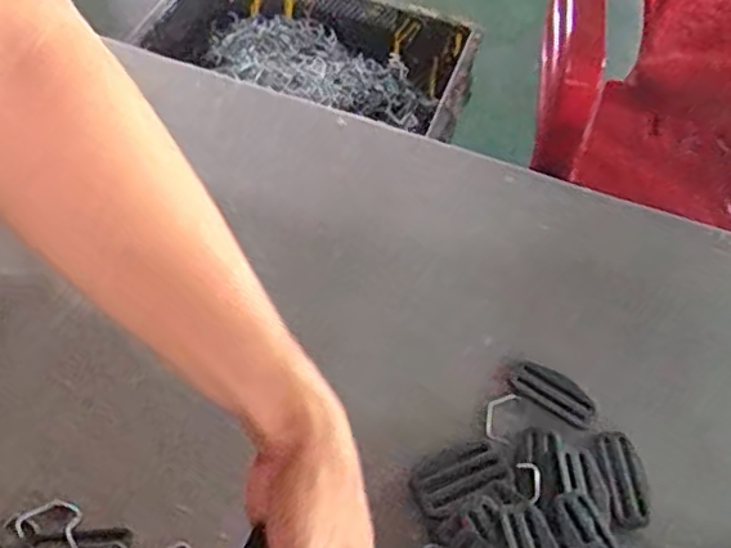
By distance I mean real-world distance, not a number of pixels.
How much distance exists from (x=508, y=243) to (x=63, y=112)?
362 mm

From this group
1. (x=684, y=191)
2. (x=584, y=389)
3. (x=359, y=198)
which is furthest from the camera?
(x=684, y=191)

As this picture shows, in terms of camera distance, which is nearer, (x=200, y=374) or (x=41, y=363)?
(x=200, y=374)

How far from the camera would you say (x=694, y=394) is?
512 millimetres

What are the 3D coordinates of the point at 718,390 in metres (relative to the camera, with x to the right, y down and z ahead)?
(0.243, 0.080, 0.517)

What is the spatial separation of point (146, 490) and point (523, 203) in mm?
347

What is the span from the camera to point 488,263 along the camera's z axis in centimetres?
56.8

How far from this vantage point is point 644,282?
0.554 m

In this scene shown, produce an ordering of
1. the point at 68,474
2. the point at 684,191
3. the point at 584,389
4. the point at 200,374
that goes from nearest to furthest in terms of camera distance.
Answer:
the point at 200,374, the point at 68,474, the point at 584,389, the point at 684,191

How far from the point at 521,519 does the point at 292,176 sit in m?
0.318

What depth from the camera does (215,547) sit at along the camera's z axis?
16.83 inches

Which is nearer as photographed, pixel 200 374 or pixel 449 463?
pixel 200 374

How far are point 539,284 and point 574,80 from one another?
1.030 feet

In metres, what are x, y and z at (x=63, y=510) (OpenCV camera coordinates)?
(-0.175, 0.137, 0.437)

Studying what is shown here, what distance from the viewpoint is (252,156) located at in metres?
0.612

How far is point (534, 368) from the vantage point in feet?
1.682

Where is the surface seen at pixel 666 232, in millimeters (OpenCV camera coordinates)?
(235, -33, 589)

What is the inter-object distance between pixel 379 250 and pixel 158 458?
0.225 metres

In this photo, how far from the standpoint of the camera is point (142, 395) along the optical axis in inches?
18.75

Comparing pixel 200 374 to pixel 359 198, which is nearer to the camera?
pixel 200 374

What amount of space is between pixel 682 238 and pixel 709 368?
111 millimetres

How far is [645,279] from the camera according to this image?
0.555 meters

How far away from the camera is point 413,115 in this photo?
78.6 cm
